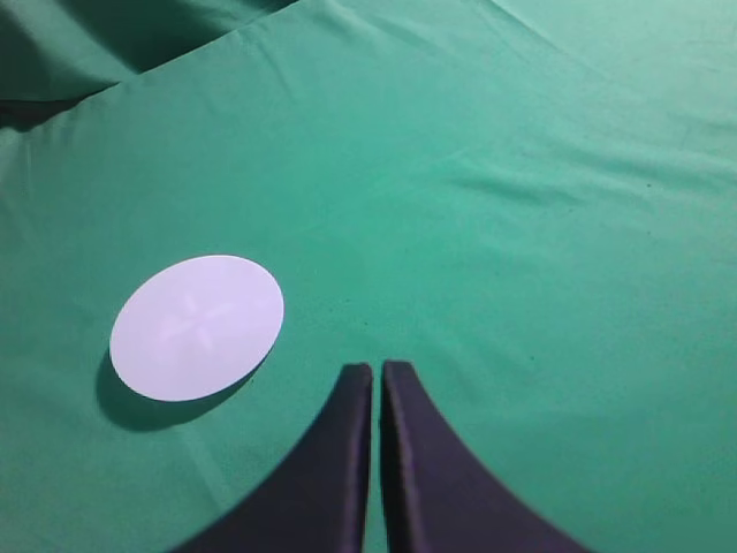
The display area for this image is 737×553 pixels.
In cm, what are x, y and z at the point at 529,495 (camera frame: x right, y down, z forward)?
(7.8, 11.6, 27.6)

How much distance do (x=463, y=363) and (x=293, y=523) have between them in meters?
0.28

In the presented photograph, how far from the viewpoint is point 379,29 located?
598mm

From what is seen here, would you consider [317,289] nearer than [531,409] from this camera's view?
No

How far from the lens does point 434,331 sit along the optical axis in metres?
0.35

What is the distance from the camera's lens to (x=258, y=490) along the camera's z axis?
0.07 metres

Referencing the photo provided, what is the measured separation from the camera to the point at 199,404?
1.168 feet

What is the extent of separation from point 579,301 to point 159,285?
0.29 m

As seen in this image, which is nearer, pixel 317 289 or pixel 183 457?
pixel 183 457

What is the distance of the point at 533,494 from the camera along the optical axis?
0.905 ft

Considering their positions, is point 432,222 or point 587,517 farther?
point 432,222

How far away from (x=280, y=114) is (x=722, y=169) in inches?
14.49

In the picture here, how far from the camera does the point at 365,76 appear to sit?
1.803 ft

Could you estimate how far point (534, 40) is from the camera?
515 mm

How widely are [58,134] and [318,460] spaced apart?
66.0cm

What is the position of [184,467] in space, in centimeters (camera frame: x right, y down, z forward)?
(-10.7, 12.2, 33.1)

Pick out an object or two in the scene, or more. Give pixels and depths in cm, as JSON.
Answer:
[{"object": "white plate", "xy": [198, 327], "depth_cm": 38.8}]

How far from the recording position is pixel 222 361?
367 mm
